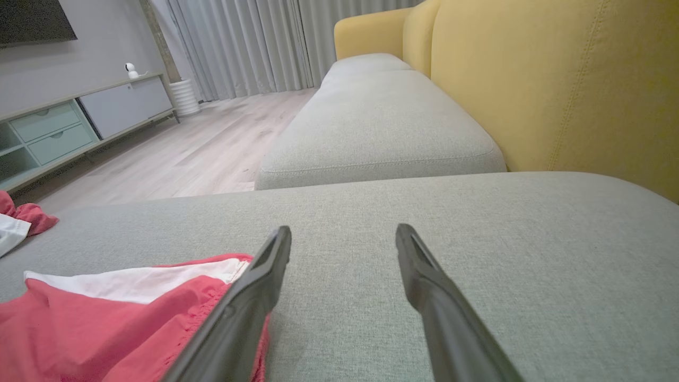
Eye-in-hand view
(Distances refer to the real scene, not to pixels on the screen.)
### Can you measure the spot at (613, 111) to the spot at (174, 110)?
3267 mm

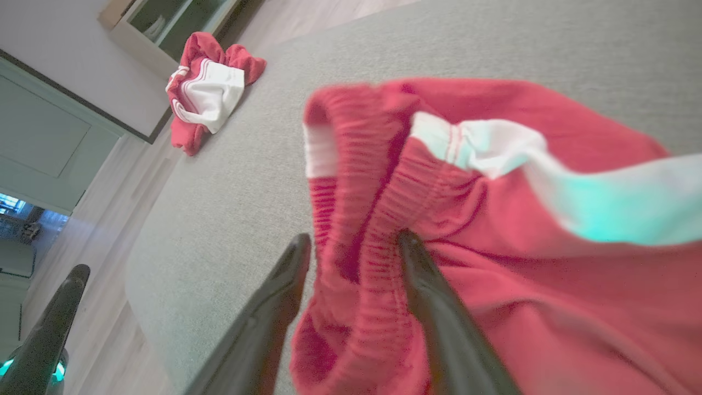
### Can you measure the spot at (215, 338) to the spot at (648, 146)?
301 mm

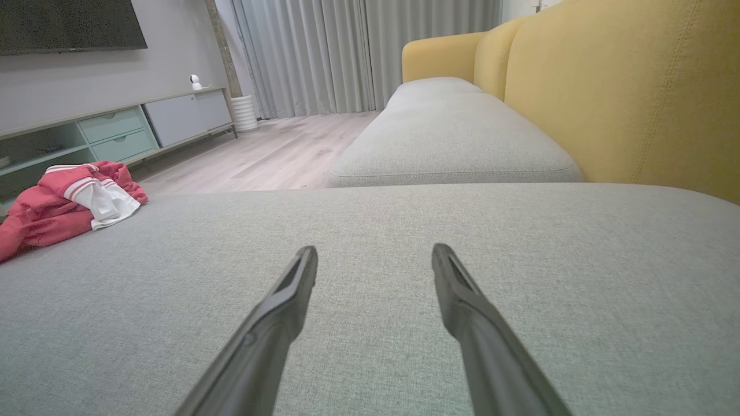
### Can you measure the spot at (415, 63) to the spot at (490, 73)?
1158 mm

